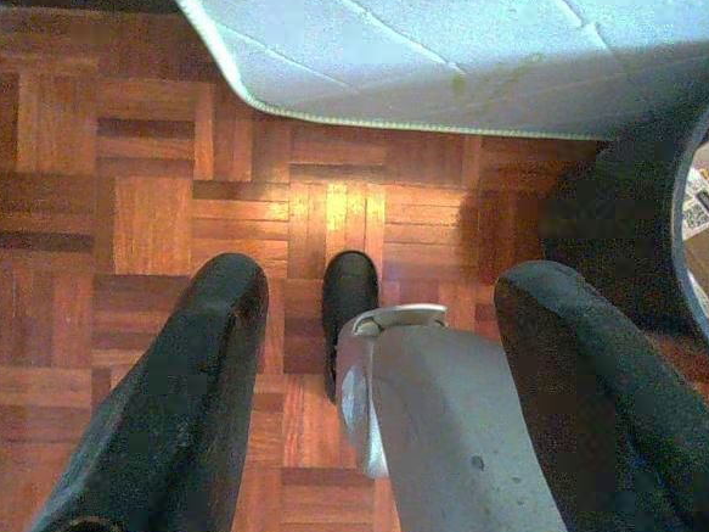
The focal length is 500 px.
How far do you reckon point <663, 210> is from the parquet floor at <136, 208>?
Answer: 569 millimetres
how far away is point <141, 33> from point <271, 150>
Answer: 215 millimetres
Which one is less deep in the scene, point <237, 14> or the parquet floor at <136, 208>?
Answer: point <237, 14>
Point <472, 213> — depth?
Answer: 640 millimetres
Which is farther away in this picture, point <271, 150> or point <457, 89>?
Answer: point <271, 150>
Is point <663, 210> more remote from the camera than point <454, 297>?
Answer: nope
